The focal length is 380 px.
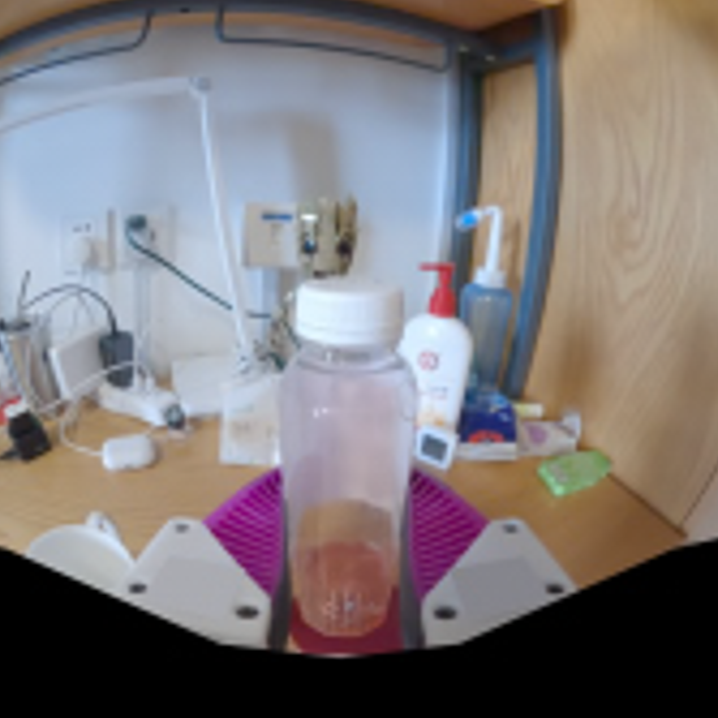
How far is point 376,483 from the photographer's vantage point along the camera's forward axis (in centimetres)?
11.1

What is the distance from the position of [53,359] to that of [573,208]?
2.046ft

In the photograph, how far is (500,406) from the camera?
42.3 cm

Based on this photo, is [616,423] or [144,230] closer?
[616,423]

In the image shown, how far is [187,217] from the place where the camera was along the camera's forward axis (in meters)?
0.430

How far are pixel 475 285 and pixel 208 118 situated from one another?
1.222ft

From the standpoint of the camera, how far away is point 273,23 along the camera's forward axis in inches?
13.03

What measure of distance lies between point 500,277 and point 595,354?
0.493ft

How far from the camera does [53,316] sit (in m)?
0.399

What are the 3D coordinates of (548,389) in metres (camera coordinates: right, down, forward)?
(0.243, 0.044, 0.440)

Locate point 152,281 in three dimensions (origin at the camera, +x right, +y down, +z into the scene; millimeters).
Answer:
(-279, -99, 446)

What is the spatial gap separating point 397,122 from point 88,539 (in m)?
0.597

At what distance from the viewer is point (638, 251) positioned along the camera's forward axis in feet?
0.950

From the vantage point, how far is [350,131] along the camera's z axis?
18.06 inches

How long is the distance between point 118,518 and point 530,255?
0.512 m

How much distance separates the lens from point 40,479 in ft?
0.841

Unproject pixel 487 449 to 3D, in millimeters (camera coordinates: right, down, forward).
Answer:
(133, 96, 368)

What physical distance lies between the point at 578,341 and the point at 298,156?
0.429 m

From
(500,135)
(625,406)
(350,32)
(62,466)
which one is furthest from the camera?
(500,135)

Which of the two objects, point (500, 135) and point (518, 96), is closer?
point (518, 96)

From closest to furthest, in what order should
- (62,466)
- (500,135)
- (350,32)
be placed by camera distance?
(62,466), (350,32), (500,135)

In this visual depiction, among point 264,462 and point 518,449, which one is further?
point 518,449

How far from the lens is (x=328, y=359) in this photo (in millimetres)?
103
